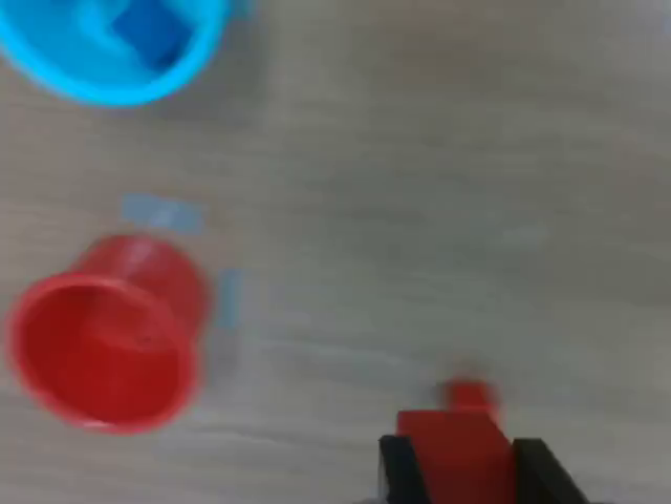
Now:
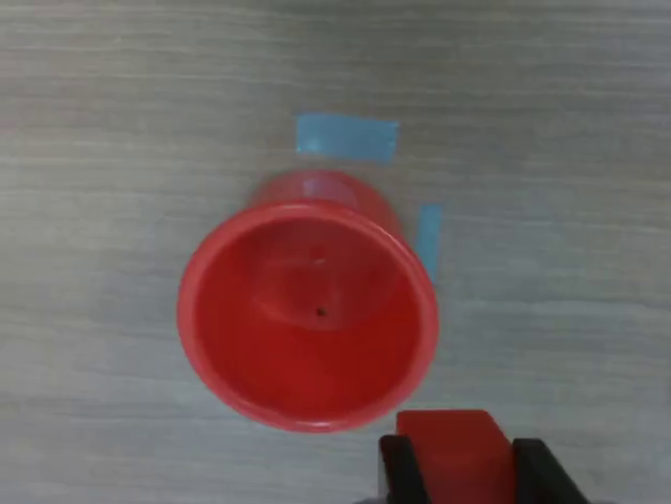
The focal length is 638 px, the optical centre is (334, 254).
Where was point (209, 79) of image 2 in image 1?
[57, 161]
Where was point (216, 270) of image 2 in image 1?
[39, 313]
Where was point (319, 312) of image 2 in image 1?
[142, 341]
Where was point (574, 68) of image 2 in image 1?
[331, 183]
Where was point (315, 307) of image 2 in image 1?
[139, 337]
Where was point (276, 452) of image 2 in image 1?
[111, 444]
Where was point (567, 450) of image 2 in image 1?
[338, 459]
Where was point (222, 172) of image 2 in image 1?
[68, 229]
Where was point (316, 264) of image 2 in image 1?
[140, 304]
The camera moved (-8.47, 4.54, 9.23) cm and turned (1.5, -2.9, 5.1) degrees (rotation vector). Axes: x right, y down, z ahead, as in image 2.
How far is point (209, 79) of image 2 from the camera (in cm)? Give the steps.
In image 1: (57, 161)
Lens distortion: small
Corrected for the turn = (57, 161) rotated by (-1.5, 2.9, -5.1) degrees = (89, 203)
Shift in y = 203 - 79 = 124 px
Pixels from centre = 203 - 254 = -51 px
Depth = (focal length · move down - pixels from centre · move ahead) / shift = (638 · 4.54 - (-51) · 9.23) / 124 = (2896.52 - (-470.73)) / 124 = 3367.25 / 124 = 27.2 cm
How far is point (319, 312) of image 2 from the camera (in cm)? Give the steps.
In image 1: (142, 341)
Lens distortion: small
Corrected for the turn = (142, 341) rotated by (-1.5, 2.9, -5.1) degrees = (185, 372)
Shift in x = 185 - 319 = -134 px
Pixels from centre = 185 - 334 = -149 px
Depth = (focal length · move right - pixels from centre · move ahead) / shift = (638 · (-8.47) - (-149) · 9.23) / (-134) = (-5403.86 - (-1375.27)) / (-134) = -4028.59 / (-134) = 30.1 cm
